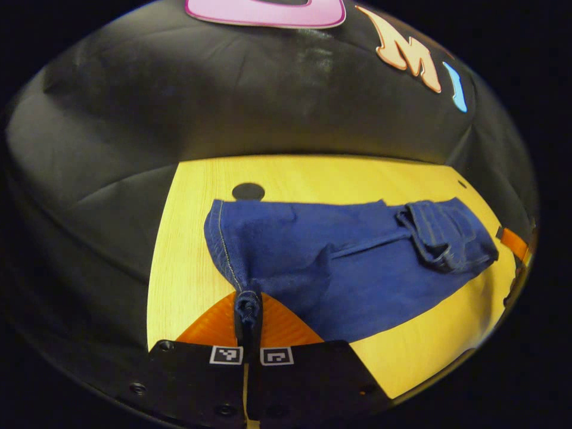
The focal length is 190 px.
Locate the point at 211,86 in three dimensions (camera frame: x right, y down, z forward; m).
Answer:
(-0.054, -0.122, 0.115)

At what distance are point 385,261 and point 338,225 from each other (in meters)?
0.054

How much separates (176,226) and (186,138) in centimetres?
10.1

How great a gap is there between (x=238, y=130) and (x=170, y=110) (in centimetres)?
7.0

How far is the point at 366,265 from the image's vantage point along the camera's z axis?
13.3 cm

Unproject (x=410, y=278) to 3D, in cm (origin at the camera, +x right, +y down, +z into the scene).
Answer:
(11.0, 6.0, 13.0)

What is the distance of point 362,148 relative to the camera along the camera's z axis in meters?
0.225

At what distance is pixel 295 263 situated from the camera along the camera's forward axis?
123 millimetres

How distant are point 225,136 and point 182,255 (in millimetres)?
132

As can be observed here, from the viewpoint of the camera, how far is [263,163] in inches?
7.58

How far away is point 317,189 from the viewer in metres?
0.176

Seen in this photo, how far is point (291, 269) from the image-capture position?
121 mm

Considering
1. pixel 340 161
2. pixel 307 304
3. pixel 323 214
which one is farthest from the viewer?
pixel 340 161

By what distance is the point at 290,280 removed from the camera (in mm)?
115

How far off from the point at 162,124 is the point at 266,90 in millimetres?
100

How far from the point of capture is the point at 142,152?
0.473 feet

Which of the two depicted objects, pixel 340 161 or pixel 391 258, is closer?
pixel 391 258

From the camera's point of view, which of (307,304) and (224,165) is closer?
(307,304)

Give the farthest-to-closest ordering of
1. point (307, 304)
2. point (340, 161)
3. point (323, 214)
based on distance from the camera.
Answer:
point (340, 161) → point (323, 214) → point (307, 304)

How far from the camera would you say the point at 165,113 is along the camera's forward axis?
0.121 metres

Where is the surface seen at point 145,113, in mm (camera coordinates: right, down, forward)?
(-118, -105, 111)

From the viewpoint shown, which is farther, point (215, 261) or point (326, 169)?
point (326, 169)

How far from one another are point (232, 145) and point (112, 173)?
0.143 meters
